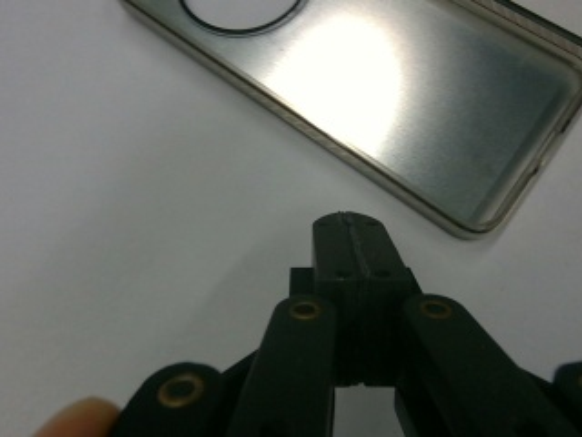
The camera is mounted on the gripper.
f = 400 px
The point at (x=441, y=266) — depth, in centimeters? 12.6 cm
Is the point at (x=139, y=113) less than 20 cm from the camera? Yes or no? Yes
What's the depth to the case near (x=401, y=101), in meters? 0.144 m
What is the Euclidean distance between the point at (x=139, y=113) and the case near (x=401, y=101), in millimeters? 99 mm
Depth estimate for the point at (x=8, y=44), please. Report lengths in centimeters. 17.0 cm
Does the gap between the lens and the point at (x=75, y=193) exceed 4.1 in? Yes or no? Yes
